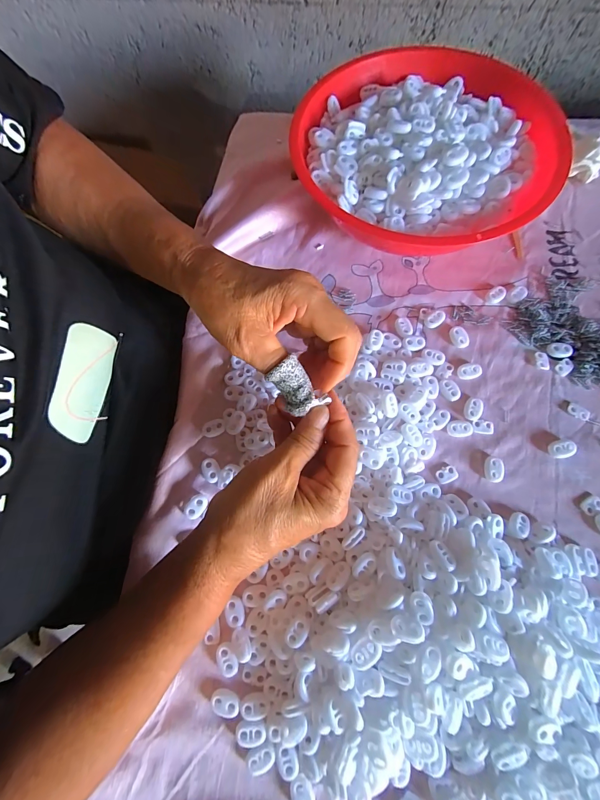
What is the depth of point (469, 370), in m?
0.303
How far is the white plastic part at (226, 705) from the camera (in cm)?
23.7
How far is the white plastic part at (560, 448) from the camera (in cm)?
28.2
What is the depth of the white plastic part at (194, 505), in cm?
27.6
